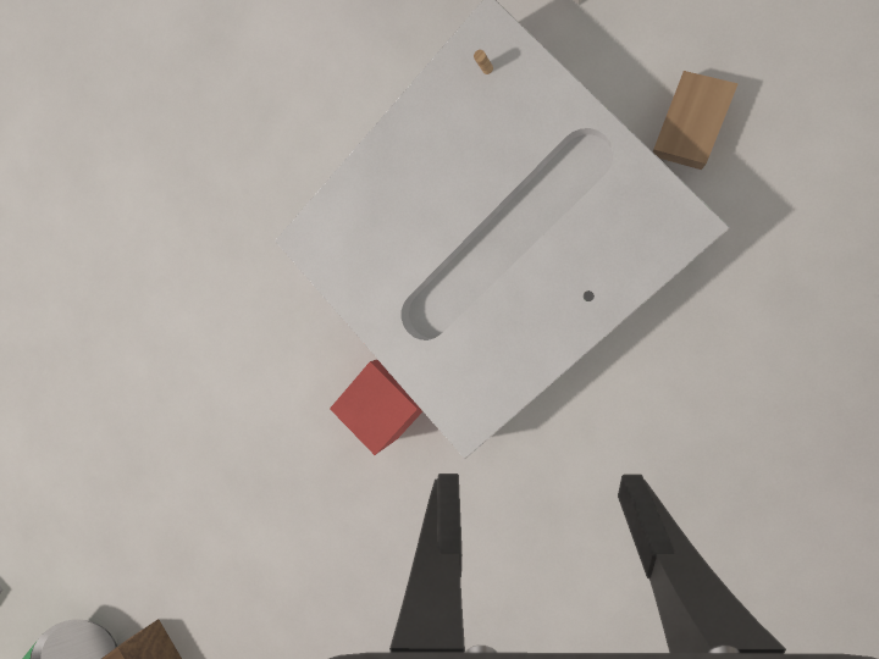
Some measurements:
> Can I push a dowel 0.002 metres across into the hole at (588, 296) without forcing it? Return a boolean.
True
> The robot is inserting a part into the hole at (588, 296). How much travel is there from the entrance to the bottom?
0.007 metres
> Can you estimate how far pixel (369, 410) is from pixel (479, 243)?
0.099 metres
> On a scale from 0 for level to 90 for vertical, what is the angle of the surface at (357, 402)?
0°
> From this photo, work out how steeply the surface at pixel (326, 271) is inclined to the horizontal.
0°
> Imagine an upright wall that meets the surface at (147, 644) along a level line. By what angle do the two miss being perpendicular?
90°
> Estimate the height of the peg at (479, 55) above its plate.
0.016 metres
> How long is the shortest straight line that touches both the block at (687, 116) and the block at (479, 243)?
0.005 metres
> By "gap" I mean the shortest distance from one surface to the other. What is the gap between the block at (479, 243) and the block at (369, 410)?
0.004 metres
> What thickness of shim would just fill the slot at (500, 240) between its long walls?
0.023 metres
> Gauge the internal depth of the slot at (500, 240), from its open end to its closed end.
0.011 metres
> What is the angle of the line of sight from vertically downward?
18°
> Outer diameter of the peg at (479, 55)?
0.005 metres
